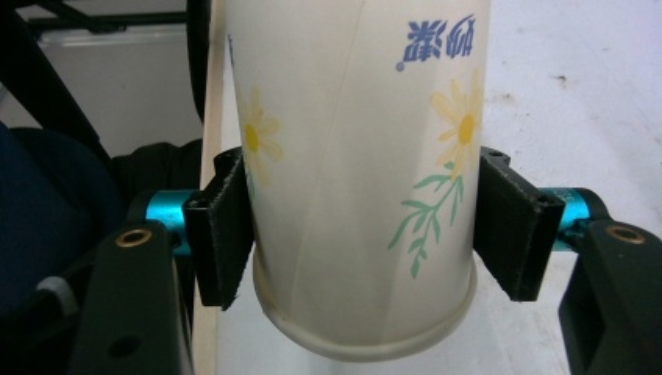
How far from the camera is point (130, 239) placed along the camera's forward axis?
0.070 m

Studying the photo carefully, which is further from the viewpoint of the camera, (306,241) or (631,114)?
(631,114)

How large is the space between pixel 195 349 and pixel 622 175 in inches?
10.60

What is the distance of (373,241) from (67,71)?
1.516m

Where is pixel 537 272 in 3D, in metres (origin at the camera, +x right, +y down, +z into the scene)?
(0.048, 0.020, 0.077)

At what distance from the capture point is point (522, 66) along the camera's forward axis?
26.5 cm

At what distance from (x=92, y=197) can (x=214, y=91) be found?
132 millimetres

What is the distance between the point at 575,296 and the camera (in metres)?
0.069

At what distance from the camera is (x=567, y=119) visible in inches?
9.34

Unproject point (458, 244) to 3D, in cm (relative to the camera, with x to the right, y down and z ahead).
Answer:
(3.2, 1.4, 8.4)

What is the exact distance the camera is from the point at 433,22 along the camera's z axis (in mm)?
62

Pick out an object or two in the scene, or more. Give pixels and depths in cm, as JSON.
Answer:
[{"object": "cup", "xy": [359, 157], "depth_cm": 6.9}]

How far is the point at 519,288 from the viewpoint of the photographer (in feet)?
0.261

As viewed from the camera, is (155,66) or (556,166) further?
(155,66)

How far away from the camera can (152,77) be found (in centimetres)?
117.1

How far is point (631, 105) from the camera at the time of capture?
0.243 meters

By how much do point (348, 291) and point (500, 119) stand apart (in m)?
0.208

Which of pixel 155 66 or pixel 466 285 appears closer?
pixel 466 285
